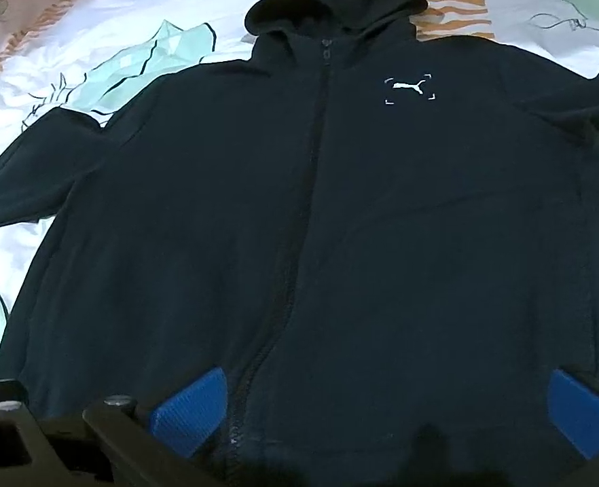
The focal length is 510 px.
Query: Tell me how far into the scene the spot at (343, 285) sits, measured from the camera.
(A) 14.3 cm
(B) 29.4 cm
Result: (B)
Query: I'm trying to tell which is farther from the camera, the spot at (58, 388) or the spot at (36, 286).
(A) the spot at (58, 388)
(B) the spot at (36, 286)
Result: (B)
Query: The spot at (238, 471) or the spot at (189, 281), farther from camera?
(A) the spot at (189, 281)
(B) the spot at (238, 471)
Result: (A)
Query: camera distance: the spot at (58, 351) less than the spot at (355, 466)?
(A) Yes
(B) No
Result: (B)
